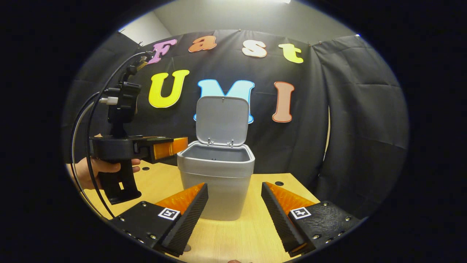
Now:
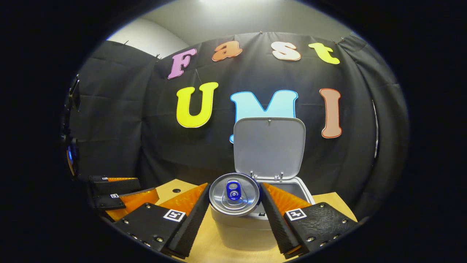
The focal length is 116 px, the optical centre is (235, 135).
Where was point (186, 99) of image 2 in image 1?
[160, 82]
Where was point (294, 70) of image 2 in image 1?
[256, 65]
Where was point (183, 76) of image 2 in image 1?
[160, 63]
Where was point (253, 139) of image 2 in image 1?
[211, 112]
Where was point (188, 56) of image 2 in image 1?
[168, 45]
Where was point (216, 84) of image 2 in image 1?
[187, 71]
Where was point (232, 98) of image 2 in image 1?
[199, 83]
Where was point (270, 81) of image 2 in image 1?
[234, 72]
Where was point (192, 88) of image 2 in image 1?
[166, 74]
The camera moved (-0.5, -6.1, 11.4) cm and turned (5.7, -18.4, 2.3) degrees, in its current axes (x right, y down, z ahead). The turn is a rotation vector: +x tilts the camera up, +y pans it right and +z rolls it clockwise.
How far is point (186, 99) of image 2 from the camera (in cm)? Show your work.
In image 1: (160, 82)
Lens distortion: too large to triangulate
Depth by eye ~ 62.9 cm
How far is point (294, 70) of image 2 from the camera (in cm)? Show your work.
In image 1: (256, 65)
Lens distortion: too large to triangulate
Depth by eye ~ 47.7 cm
